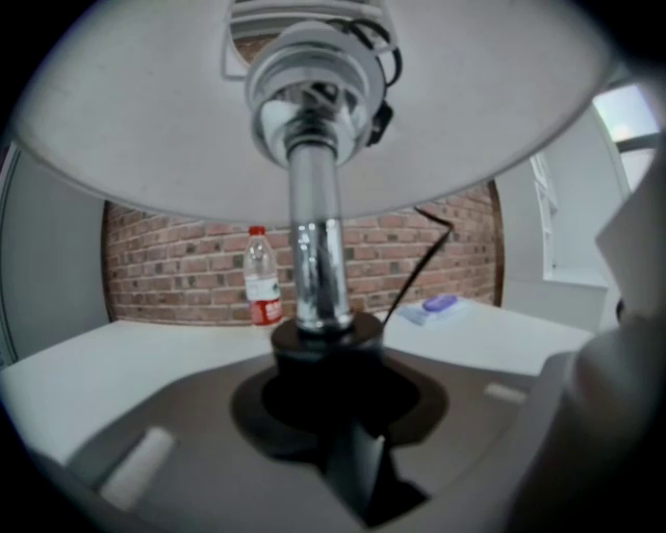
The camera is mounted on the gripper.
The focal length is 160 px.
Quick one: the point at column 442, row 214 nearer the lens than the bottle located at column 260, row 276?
nope
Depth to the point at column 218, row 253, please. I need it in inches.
About 17.8 inches.
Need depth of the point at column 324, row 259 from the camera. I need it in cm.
The depth is 6.9 centimetres.
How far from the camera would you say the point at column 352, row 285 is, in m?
Estimated at 0.536 metres.
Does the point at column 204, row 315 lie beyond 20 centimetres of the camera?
yep
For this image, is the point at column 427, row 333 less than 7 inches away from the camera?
nope
